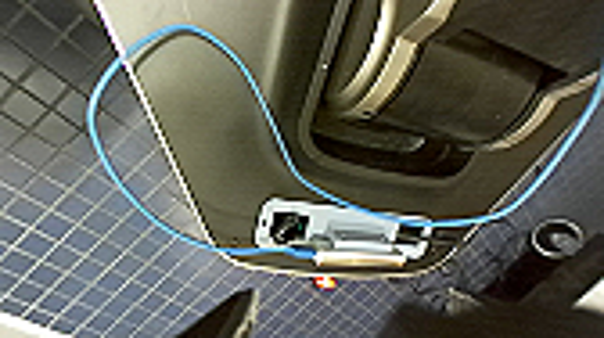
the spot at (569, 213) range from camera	42.7in
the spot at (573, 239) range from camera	38.8in
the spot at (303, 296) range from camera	34.0in
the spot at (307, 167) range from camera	12.5in
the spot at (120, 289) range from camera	27.0in
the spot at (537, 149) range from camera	16.5in
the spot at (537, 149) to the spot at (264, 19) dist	15.3in
